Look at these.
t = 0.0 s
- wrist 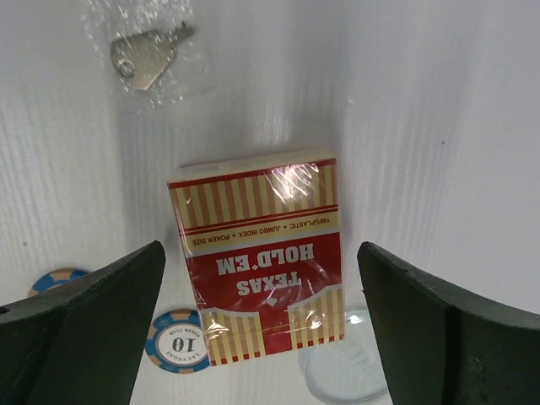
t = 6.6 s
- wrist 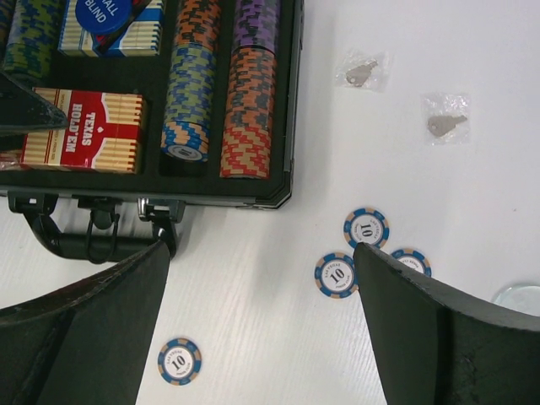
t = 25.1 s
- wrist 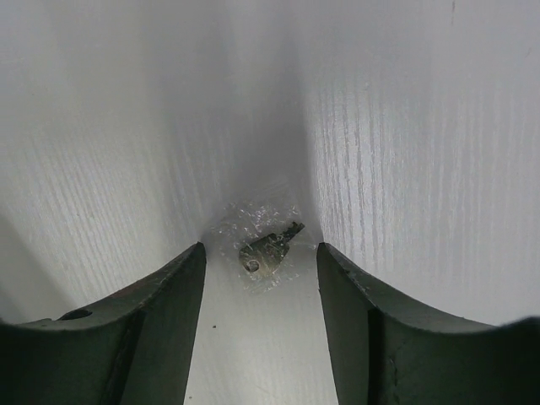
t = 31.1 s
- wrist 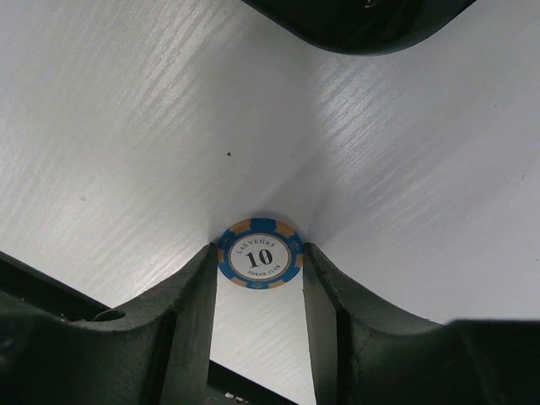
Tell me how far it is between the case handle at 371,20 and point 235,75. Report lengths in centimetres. 4.6 cm
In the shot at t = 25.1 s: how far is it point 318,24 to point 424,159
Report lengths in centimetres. 7.0 cm
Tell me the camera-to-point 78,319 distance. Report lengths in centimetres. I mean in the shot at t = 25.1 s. 6.7 cm
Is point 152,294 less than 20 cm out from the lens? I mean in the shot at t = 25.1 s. yep
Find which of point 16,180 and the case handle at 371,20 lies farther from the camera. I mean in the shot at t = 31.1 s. point 16,180
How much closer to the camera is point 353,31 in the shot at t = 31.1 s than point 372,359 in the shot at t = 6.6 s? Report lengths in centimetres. 19.1 cm
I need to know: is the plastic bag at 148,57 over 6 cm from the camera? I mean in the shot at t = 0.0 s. yep
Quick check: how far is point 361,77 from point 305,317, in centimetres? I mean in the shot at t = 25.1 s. 11.4 cm
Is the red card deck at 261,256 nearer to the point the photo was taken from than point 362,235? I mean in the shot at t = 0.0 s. yep
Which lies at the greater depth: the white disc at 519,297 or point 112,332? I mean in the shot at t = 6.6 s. the white disc at 519,297
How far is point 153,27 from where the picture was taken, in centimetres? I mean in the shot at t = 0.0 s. 12.5 cm
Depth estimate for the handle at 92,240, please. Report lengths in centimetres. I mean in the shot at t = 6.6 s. 30.0 cm
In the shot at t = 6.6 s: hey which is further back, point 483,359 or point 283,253 point 283,253
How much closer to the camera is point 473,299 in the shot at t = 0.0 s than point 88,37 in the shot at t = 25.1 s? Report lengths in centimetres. 3.6 cm
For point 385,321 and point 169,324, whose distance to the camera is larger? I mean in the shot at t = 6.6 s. point 169,324
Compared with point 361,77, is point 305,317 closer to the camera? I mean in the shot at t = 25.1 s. nope
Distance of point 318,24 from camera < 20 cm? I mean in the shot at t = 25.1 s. yep
